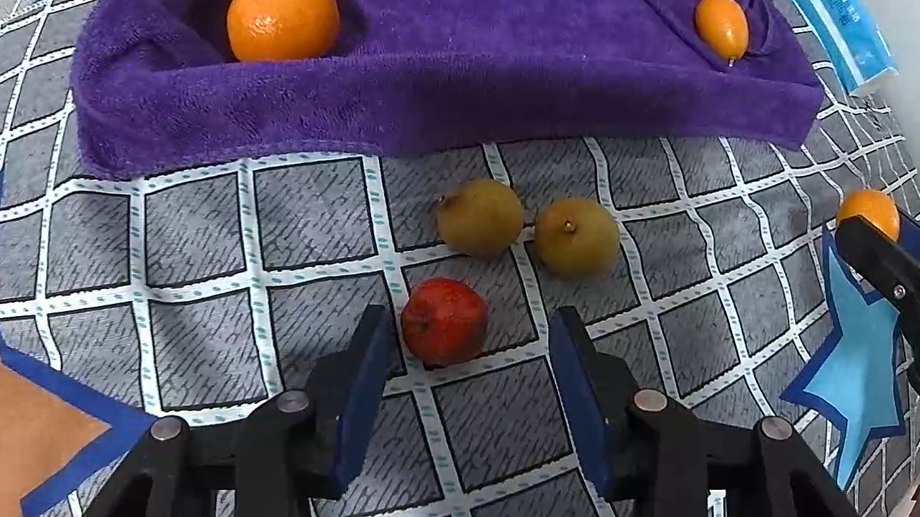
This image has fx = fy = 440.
> Looking at the small red fruit, how wide is it?
23 millimetres.
